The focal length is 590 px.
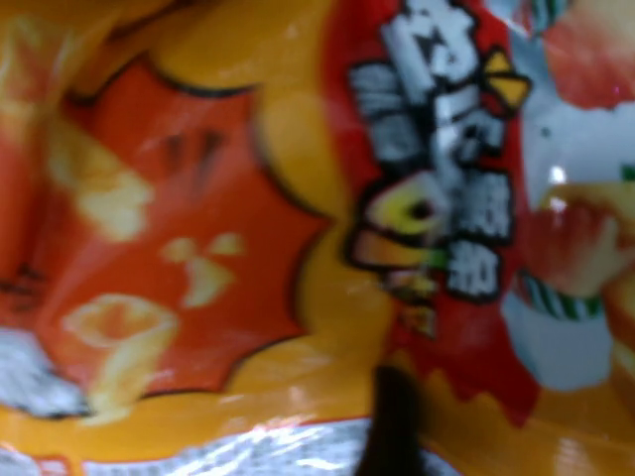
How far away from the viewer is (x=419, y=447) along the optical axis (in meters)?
0.084

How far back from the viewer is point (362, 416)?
11.4 centimetres

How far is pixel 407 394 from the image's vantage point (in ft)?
0.336
